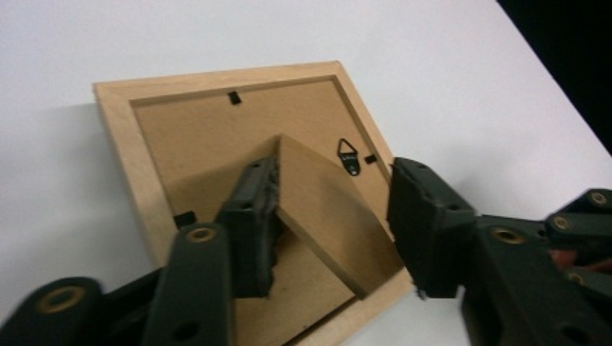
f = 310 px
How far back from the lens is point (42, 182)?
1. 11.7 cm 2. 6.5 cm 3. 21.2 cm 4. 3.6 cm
1. 11.7 cm
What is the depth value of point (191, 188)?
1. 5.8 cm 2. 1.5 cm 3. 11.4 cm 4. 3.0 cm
3. 11.4 cm
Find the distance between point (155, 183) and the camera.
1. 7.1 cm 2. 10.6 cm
2. 10.6 cm
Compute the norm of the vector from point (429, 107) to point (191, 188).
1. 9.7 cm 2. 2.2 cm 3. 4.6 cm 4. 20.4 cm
4. 20.4 cm
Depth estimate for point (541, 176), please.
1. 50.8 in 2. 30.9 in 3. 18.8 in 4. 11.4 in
4. 11.4 in
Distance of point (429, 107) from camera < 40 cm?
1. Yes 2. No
1. Yes
